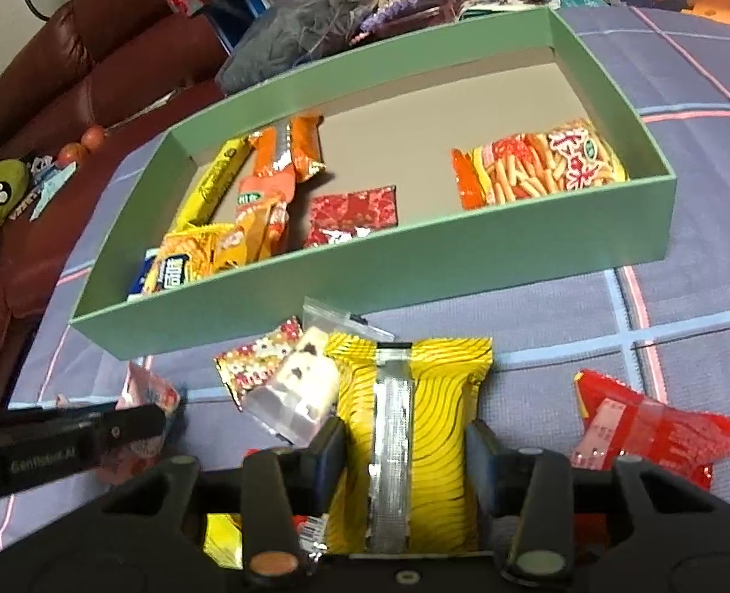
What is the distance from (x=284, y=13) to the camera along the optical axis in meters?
0.55

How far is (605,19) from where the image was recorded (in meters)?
0.38

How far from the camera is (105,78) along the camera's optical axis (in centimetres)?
109.4

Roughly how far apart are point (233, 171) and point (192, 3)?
0.48m

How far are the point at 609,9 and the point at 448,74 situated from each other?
25.0cm

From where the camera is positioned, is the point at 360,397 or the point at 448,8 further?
the point at 448,8

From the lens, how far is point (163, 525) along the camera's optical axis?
0.06 m

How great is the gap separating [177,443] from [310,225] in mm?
171

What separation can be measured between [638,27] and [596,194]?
356 mm

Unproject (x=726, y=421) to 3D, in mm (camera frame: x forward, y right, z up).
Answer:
(137, 145, -49)

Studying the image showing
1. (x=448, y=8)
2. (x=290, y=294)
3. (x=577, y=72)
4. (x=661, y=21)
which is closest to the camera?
(x=290, y=294)

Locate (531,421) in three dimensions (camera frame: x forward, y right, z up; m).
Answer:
(0.186, 0.073, -0.054)

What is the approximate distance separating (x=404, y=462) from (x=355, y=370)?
3.6 cm

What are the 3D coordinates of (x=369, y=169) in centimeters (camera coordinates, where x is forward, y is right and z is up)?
(33.3, 0.2, 9.4)

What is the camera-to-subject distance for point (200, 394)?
0.889ft

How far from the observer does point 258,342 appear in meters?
0.26

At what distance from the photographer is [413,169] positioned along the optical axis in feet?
1.03

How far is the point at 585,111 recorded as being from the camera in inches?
11.39

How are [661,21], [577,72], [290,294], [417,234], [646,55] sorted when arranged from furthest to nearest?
[661,21] → [646,55] → [577,72] → [290,294] → [417,234]

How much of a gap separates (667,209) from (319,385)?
0.613 ft

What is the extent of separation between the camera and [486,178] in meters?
0.23

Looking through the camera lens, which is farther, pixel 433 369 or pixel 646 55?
pixel 646 55
